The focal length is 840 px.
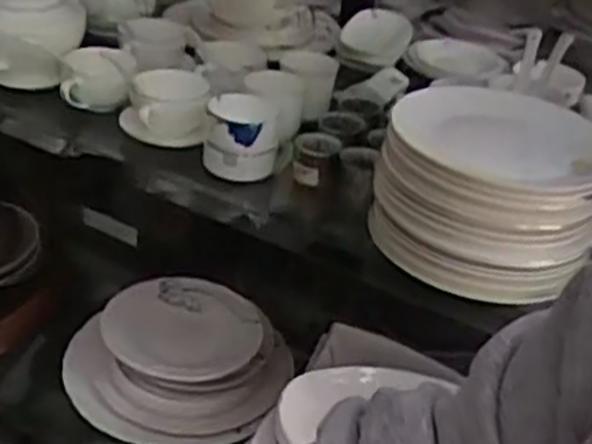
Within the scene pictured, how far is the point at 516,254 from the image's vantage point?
0.68m

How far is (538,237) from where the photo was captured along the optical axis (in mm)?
678

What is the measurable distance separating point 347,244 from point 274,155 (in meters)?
0.12

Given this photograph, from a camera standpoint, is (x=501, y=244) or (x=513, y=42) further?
(x=513, y=42)

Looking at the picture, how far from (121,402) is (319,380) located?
11.77 inches

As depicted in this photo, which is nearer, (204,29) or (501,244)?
(501,244)

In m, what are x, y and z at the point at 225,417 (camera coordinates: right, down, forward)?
(-0.088, 0.242, 1.038)

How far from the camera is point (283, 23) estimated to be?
1130 millimetres

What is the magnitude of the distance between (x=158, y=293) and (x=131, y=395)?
5.59 inches

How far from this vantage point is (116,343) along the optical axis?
40.07 inches

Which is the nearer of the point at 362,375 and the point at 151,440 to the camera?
the point at 362,375

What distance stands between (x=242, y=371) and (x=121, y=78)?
377 mm

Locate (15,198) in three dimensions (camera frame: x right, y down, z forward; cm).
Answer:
(-44.6, -3.8, 132.1)

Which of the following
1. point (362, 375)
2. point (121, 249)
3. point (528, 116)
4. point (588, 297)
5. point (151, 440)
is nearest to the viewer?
point (588, 297)

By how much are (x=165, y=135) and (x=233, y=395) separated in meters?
0.34

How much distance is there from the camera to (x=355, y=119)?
89.5cm

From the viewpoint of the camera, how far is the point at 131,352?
101.3 cm

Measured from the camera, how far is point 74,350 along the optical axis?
1070mm

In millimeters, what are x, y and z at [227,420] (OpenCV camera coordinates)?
(-85, 246, 1043)

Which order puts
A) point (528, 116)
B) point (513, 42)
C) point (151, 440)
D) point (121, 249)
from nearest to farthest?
point (528, 116) < point (151, 440) < point (121, 249) < point (513, 42)

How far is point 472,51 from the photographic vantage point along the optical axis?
1.13m

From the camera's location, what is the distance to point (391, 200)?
0.69m

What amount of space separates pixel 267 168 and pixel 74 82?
0.26 meters
